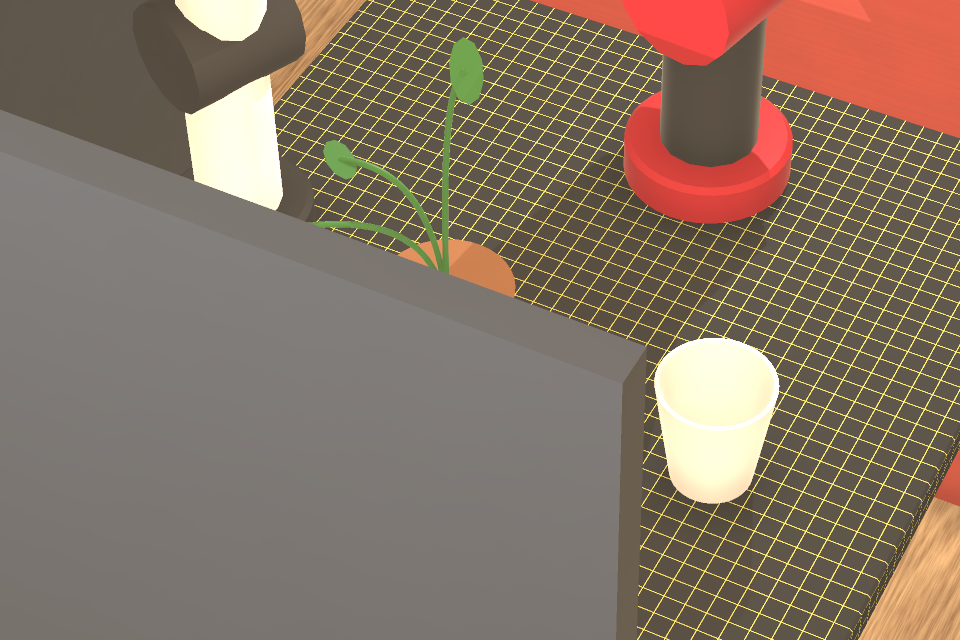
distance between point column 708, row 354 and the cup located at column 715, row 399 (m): 0.04
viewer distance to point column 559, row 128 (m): 1.86
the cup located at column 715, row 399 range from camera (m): 1.63
